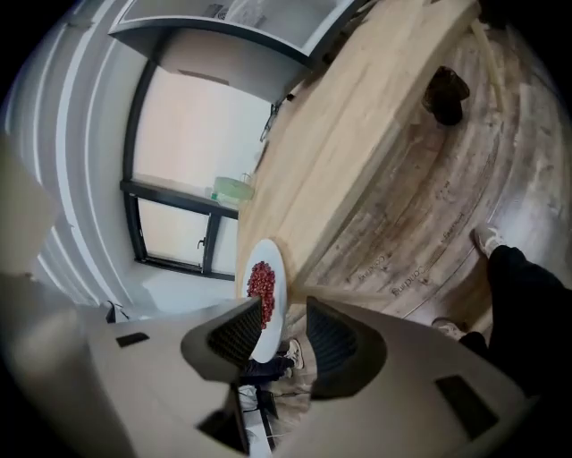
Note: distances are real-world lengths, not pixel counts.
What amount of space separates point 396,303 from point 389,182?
69.7 cm

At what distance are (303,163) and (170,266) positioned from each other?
1.793 m

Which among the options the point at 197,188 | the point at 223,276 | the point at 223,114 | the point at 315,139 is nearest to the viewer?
the point at 315,139

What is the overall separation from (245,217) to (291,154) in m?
0.266

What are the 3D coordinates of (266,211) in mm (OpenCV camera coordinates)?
(-36, -36, 248)

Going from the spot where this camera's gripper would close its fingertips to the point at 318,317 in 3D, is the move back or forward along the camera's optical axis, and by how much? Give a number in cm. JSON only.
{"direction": "back", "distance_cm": 2.8}

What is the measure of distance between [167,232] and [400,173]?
1910 millimetres

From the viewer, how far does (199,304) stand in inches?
53.89

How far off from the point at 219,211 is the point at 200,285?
93.9cm

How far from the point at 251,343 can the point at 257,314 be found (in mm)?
22

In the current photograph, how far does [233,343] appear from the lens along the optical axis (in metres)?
0.063

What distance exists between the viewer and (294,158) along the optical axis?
0.626 ft

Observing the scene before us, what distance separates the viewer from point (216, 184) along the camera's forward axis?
35.8cm

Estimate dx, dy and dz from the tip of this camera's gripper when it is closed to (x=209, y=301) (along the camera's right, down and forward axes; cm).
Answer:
(-88.5, 76.5, 125.0)

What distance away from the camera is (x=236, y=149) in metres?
0.854

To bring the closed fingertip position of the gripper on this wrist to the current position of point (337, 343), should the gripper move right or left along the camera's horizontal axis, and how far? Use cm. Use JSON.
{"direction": "right", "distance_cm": 3.6}

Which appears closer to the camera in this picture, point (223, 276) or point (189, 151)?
point (189, 151)

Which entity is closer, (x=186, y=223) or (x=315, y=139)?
(x=315, y=139)

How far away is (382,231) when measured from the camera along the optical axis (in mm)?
691

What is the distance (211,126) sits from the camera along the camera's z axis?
0.714 m

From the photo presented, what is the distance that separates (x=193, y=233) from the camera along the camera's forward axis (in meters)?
1.155

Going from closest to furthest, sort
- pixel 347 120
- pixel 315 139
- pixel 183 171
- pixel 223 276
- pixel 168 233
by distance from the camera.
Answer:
1. pixel 347 120
2. pixel 315 139
3. pixel 183 171
4. pixel 168 233
5. pixel 223 276

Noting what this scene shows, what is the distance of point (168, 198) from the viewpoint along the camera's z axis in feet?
2.779

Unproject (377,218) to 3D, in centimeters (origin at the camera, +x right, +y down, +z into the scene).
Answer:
(55.8, -7.5, 73.0)

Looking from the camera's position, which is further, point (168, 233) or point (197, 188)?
point (168, 233)

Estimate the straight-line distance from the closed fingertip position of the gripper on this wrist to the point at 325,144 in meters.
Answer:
0.155

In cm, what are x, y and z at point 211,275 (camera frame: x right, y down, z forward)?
(-89.3, 53.8, 146.0)
